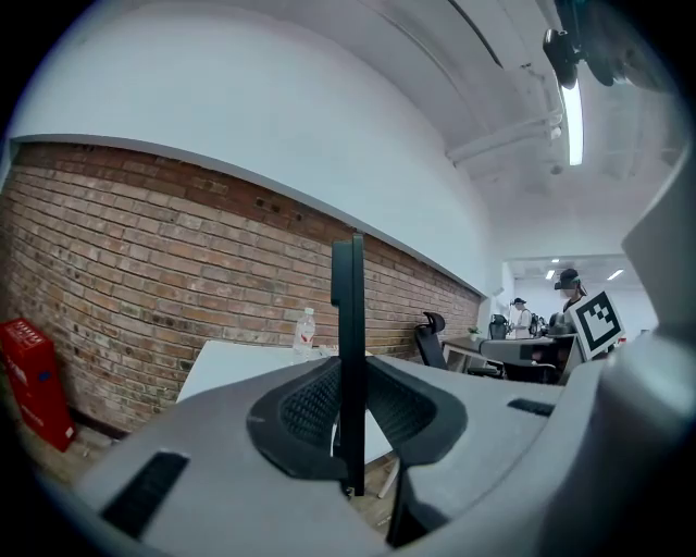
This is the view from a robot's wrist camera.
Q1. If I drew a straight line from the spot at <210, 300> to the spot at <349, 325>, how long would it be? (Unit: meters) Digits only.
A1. 0.718

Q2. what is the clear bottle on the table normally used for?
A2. holding water or other drinks

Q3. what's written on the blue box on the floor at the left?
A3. the box is red, not blue

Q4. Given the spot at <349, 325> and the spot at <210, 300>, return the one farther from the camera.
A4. spot at <210, 300>

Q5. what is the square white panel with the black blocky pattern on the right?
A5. a fiducial marker, like an aruco tag

